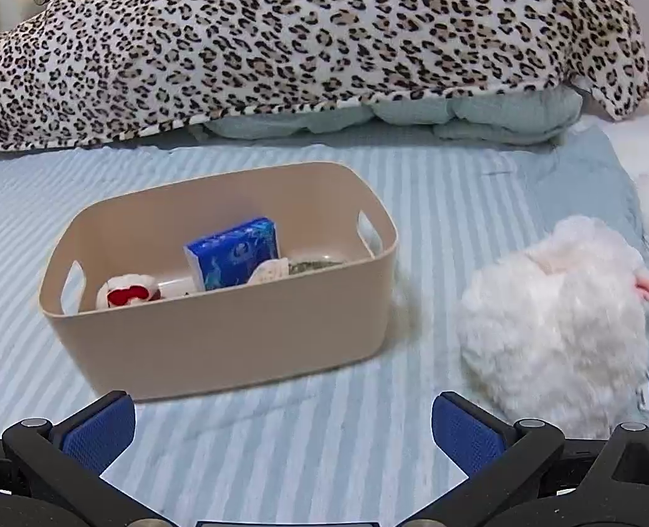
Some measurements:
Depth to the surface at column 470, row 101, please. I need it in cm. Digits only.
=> 72.7
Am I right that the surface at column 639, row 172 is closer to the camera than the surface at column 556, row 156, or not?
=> Yes.
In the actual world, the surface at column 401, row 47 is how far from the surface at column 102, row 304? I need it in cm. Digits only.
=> 57.2
